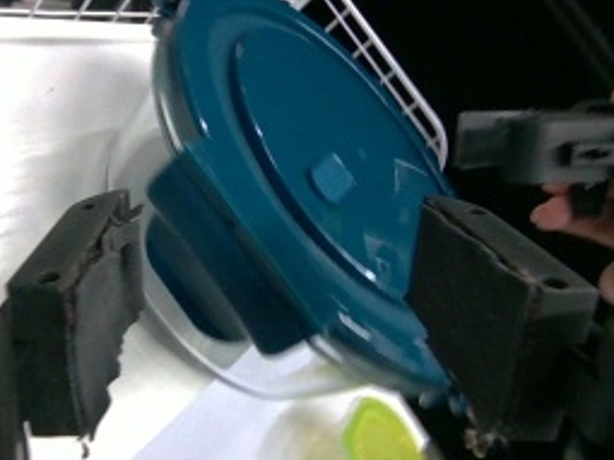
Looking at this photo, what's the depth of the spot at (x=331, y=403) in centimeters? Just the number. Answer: 53.2
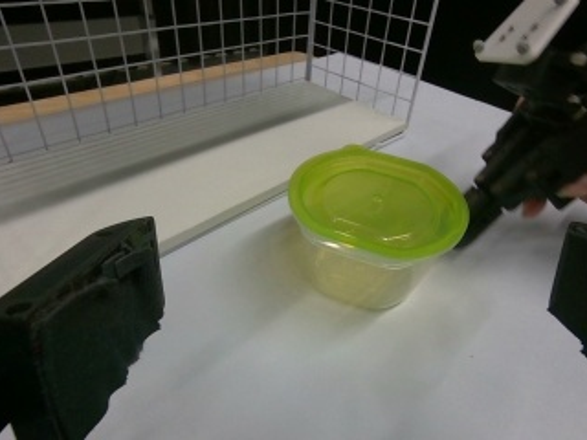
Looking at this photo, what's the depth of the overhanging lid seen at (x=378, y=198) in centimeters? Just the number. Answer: 24.4
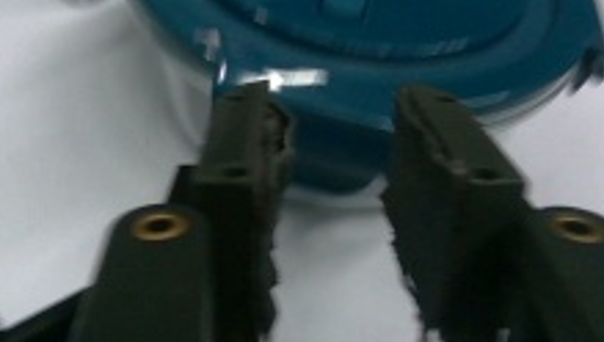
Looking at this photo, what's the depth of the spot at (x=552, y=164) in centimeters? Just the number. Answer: 23.2
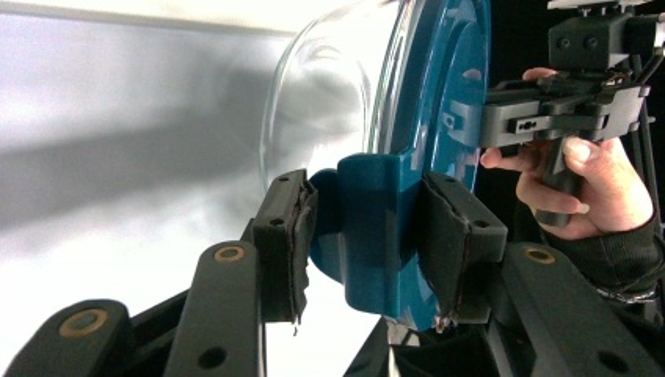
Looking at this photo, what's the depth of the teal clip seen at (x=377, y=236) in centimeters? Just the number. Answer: 9.9
